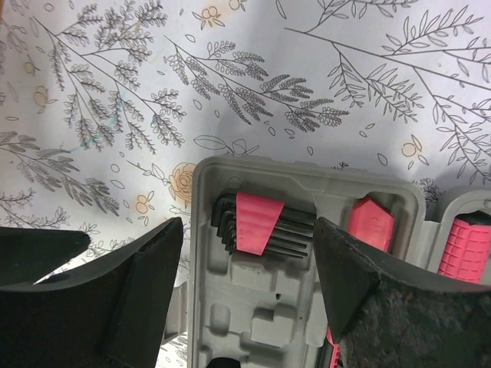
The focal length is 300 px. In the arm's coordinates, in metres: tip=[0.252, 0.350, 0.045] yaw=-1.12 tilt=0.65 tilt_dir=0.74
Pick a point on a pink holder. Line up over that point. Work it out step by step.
Pink holder: pixel (258, 212)
Going straight down, the gripper lands at: (257, 207)
Error right in the picture ≈ 0.000 m
Error up in the picture ≈ -0.002 m
Picture right, in the arm's axes = (cos(yaw), sin(yaw)) = (cos(-1.12), sin(-1.12)) = (0.436, -0.900)
Picture up, in the arm's axes = (-sin(yaw), cos(yaw)) = (0.900, 0.436)
Move = error right × picture right + error up × picture up = 0.000 × (0.436, -0.900) + (-0.002) × (0.900, 0.436) = (-0.002, -0.001) m
Target = tip + move = (0.252, 0.350) + (-0.002, -0.001) = (0.250, 0.349) m
Length of the move = √((-0.002)² + (-0.001)²) = 0.002 m
Lined up to begin with (within 0.02 m)? 0.002 < 0.02, so yes
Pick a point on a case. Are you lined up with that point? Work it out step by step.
Case: pixel (256, 312)
Going straight down, the gripper lands at: (257, 207)
Error right in the picture ≈ -0.001 m
Error up in the picture ≈ -0.072 m
Picture right, in the arm's axes = (cos(yaw), sin(yaw)) = (cos(-1.12), sin(-1.12)) = (0.436, -0.900)
Picture up, in the arm's axes = (-sin(yaw), cos(yaw)) = (0.900, 0.436)
Move = error right × picture right + error up × picture up = -0.001 × (0.436, -0.900) + (-0.072) × (0.900, 0.436) = (-0.065, -0.030) m
Target = tip + move = (0.252, 0.350) + (-0.065, -0.030) = (0.187, 0.320) m
Length of the move = √((-0.065)² + (-0.030)²) = 0.072 m
Lined up (within 0.02 m)? 0.072 ≥ 0.02, so no
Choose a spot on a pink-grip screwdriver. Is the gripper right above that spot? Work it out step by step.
Pink-grip screwdriver: pixel (468, 248)
Going straight down, the gripper lands at: (257, 207)
Error right in the picture ≈ 0.107 m
Error up in the picture ≈ -0.011 m
Picture right, in the arm's axes = (cos(yaw), sin(yaw)) = (cos(-1.12), sin(-1.12)) = (0.436, -0.900)
Picture up, in the arm's axes = (-sin(yaw), cos(yaw)) = (0.900, 0.436)
Move = error right × picture right + error up × picture up = 0.107 × (0.436, -0.900) + (-0.011) × (0.900, 0.436) = (0.037, -0.101) m
Target = tip + move = (0.252, 0.350) + (0.037, -0.101) = (0.289, 0.249) m
Length of the move = √(0.037² + (-0.101)²) = 0.108 m
Lined up (within 0.02 m)? 0.108 ≥ 0.02, so no
